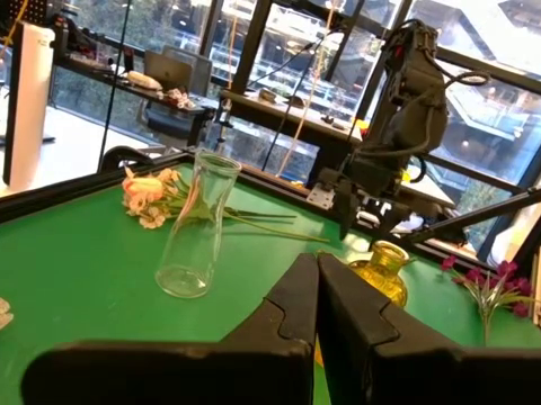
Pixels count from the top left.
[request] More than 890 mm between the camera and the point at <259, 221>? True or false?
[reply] false
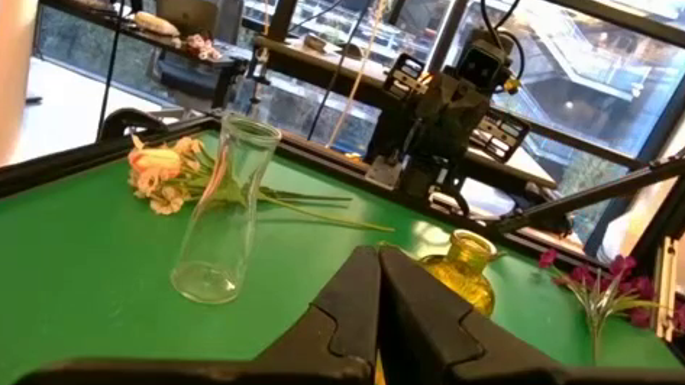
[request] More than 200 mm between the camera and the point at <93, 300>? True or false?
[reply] true
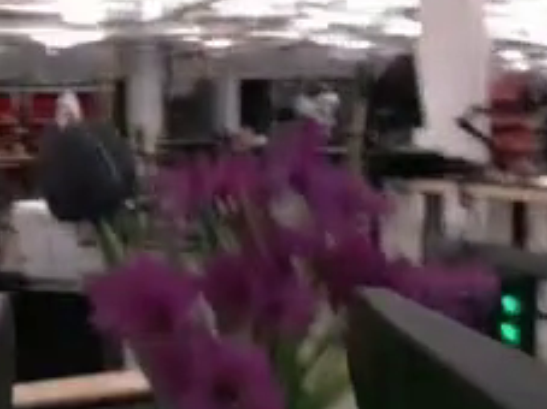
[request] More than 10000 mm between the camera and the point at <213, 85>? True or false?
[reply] false
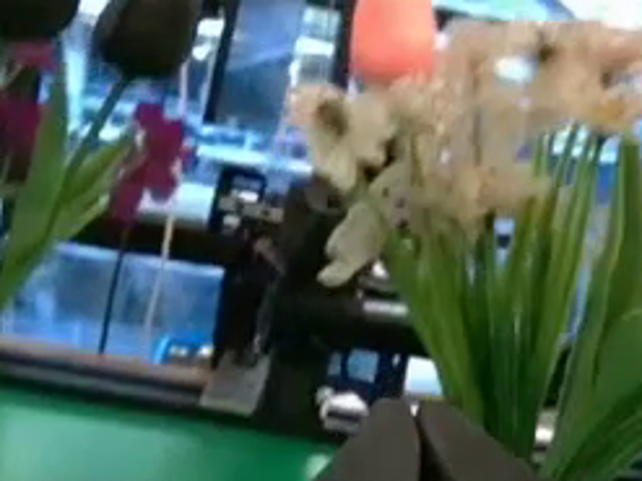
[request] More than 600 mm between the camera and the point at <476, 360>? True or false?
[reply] false
